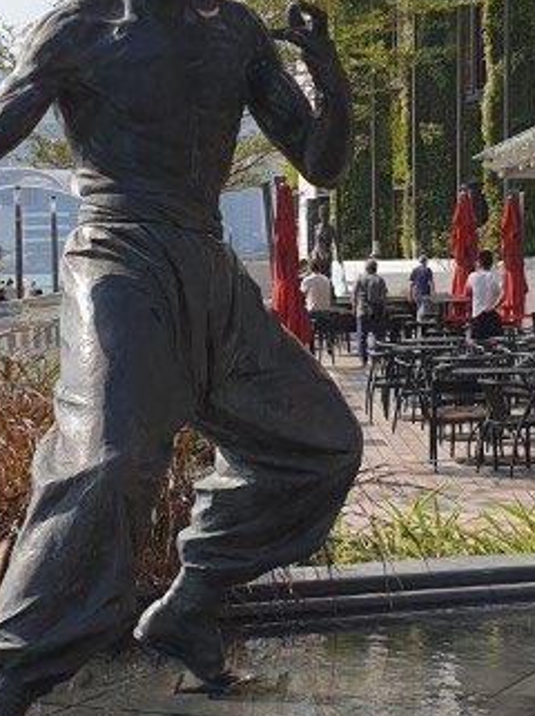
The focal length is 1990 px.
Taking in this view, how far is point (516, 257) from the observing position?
25175 mm

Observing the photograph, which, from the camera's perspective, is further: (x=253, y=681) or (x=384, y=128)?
(x=384, y=128)

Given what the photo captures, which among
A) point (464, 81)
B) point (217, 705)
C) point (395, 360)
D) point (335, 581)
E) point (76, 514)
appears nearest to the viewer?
point (76, 514)

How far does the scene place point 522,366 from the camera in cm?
1662

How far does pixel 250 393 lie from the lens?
16.4ft

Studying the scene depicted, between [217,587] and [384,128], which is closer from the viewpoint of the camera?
[217,587]

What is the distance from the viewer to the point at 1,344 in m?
10.4

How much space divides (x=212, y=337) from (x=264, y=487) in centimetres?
45

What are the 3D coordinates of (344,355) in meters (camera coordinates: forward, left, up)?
(34.44, -1.32, 0.04)

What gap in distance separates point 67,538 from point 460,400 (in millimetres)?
12281

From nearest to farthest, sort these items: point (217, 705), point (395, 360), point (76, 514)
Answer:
point (76, 514) < point (217, 705) < point (395, 360)

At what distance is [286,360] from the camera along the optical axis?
5.05 metres

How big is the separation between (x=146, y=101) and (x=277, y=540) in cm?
120

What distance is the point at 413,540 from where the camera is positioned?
7.59 m

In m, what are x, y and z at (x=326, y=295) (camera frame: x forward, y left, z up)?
(29.55, -0.87, 0.93)

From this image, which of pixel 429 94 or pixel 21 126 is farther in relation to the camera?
pixel 429 94

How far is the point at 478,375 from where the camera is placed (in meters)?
15.6

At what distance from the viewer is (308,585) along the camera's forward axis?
6506mm

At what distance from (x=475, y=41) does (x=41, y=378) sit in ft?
156

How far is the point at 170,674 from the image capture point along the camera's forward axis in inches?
220

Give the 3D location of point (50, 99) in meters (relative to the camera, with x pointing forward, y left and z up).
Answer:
(4.81, 0.53, 0.63)

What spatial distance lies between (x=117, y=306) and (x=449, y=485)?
9.32 m

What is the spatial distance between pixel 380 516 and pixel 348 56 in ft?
66.6
